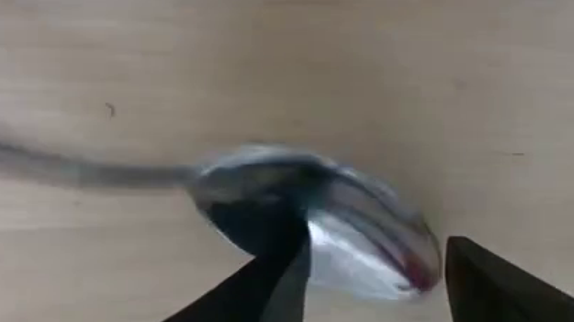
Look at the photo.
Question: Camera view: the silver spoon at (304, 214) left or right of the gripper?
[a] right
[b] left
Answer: b

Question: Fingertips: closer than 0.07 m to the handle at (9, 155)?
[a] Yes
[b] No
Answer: b

